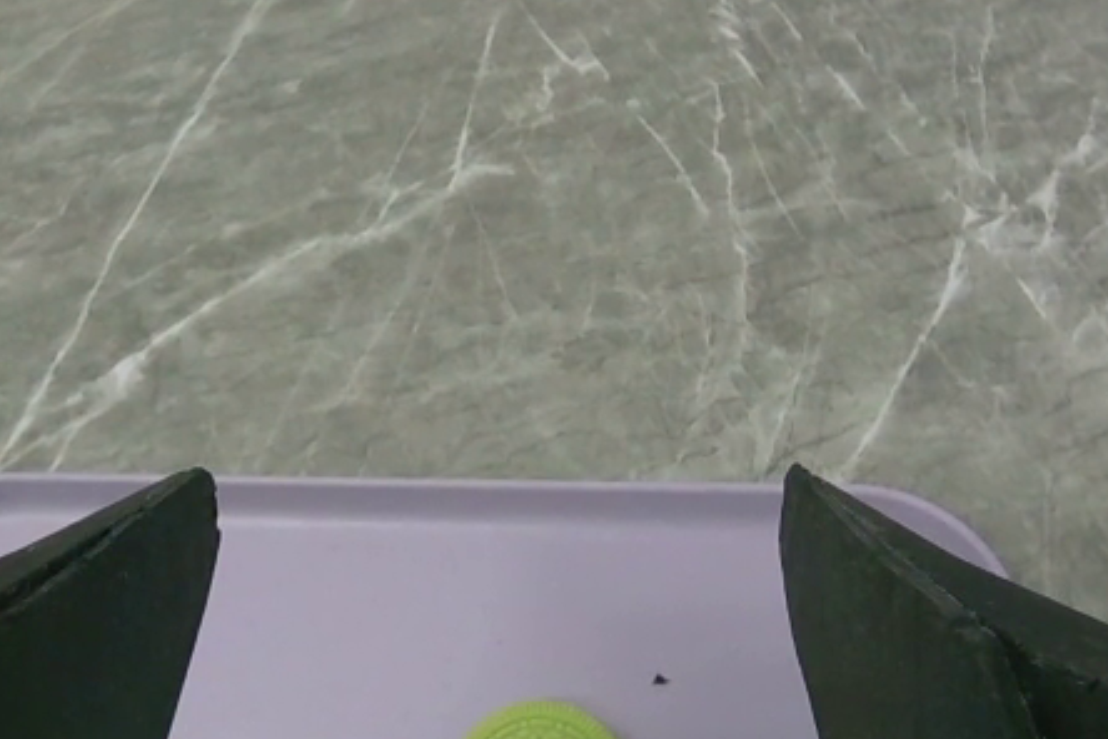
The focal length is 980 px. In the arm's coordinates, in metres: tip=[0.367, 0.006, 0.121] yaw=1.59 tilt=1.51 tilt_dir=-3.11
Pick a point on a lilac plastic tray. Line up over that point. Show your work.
Lilac plastic tray: at (383, 612)
Spot straight below the gripper: (566, 713)
Offset right in the image ≈ -0.049 m
Offset up in the image ≈ 0.031 m
Image right, in the arm's axes = (cos(yaw), sin(yaw)) = (cos(1.59), sin(1.59)) = (-0.019, 1.000)
Image up, in the arm's axes = (-sin(yaw), cos(yaw)) = (-1.000, -0.019)
Move = offset right · image right + offset up · image up = -0.049 · (-0.019, 1.000) + 0.031 · (-1.000, -0.019) = (-0.030, -0.050) m
Goal = tip + move = (0.367, 0.006) + (-0.030, -0.050) = (0.337, -0.044) m
Distance to move = √((-0.030)² + (-0.050)²) = 0.058 m
Lined up before the move (within 0.02 m)? 0.058 ≥ 0.02, so no
